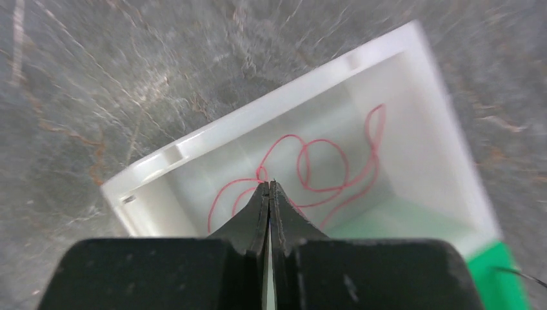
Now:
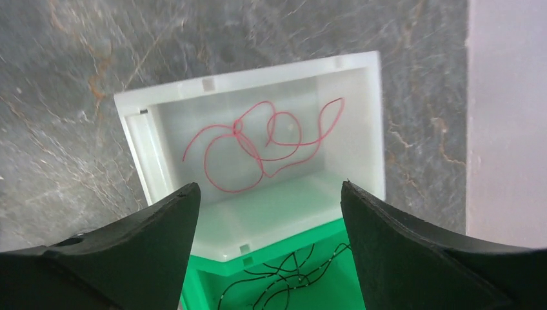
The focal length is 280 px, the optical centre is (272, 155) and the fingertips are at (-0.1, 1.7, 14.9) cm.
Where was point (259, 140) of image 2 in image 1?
[292, 183]
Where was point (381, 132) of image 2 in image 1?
[456, 128]
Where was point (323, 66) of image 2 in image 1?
[333, 73]
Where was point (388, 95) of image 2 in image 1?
[462, 71]
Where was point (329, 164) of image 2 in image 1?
[397, 187]
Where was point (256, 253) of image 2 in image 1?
out of view
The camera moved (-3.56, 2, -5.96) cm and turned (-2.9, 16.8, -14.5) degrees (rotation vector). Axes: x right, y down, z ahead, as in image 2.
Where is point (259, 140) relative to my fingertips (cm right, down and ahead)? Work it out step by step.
Match in image 1: (292, 183)
Lens distortion: small
Without the rotation = (292, 183) rotated by (2.9, -16.8, 14.5) degrees = (204, 163)
Disparity in x = 204 - 259 = -55 px
Pixels from centre = 204 - 272 = -68 px
Depth = (focal length * move right - pixels from centre * move ahead) / disparity = (280 * (-3.56) - (-68) * (-5.96)) / (-55) = (-996.8 - 405.28) / (-55) = -1402.08 / (-55) = 25.5 cm
Right of the camera = (x - centre x) * depth / focal length = (259 - 272) * 25.5 / 280 = -1.2 cm
Down from the camera = (y - centre y) * depth / focal length = (140 - 155) * 25.5 / 280 = -1.4 cm
Offset = (right, down, depth) - fingertips = (-1.2, -1.4, 25.5) - (-0.1, 1.7, 14.9) = (-1.1, -3.1, 10.6) cm
Between the fingers? no
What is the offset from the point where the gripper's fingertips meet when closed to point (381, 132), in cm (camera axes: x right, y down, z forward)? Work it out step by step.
Match in image 1: (456, 128)
Lens distortion: small
Without the rotation = (456, 128) rotated by (2.9, -16.8, 14.5) degrees = (358, 150)
Disparity in x = 358 - 381 = -23 px
Pixels from centre = 358 - 272 = 86 px
Depth = (focal length * move right - pixels from centre * move ahead) / disparity = (280 * (-3.56) - 86 * (-5.96)) / (-23) = (-996.8 - (-512.56)) / (-23) = -484.24 / (-23) = 21.1 cm
Right of the camera = (x - centre x) * depth / focal length = (381 - 272) * 21.1 / 280 = 8.2 cm
Down from the camera = (y - centre y) * depth / focal length = (132 - 155) * 21.1 / 280 = -1.7 cm
Offset = (right, down, depth) - fingertips = (8.2, -1.7, 21.1) - (-0.1, 1.7, 14.9) = (8.3, -3.4, 6.2) cm
Between the fingers? no
